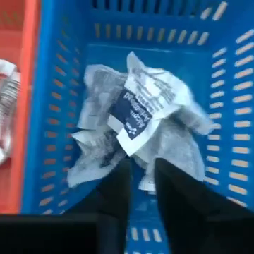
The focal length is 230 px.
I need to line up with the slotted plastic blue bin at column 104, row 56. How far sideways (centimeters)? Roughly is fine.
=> Left 2 centimeters.
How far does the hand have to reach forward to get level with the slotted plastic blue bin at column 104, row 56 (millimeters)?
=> About 72 millimeters.
